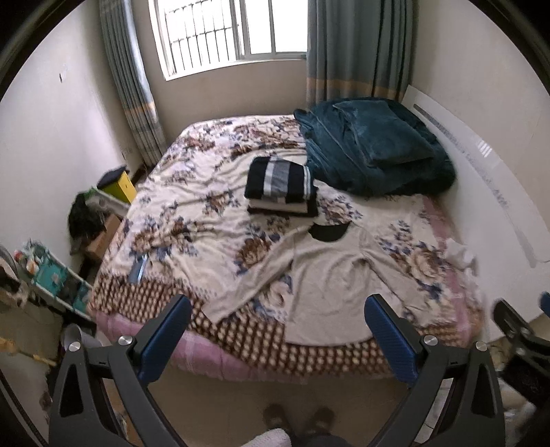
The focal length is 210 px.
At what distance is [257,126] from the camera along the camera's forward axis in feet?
5.03

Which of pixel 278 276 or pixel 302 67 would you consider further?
pixel 302 67

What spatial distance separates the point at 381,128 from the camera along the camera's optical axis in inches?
37.90

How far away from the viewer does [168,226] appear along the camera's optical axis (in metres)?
0.95

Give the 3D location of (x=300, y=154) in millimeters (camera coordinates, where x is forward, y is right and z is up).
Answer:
(1244, 149, 476)

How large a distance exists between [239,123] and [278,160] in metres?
0.89

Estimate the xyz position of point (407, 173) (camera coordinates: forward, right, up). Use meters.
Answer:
(0.933, 0.692, 0.309)

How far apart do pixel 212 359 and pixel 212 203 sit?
0.73 metres

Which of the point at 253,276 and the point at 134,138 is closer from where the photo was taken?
the point at 253,276

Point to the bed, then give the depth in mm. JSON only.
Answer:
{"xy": [220, 358], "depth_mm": 588}

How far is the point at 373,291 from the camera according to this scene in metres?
0.72

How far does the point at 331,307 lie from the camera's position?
2.269ft

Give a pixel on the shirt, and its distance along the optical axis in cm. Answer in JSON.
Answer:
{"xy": [330, 282], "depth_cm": 75.5}

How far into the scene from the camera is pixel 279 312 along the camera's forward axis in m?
0.69

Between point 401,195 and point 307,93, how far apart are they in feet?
4.11

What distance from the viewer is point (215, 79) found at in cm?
160.3

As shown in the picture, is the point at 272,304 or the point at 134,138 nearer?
the point at 272,304

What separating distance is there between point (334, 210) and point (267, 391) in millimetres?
997

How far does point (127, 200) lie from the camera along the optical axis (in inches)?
64.66
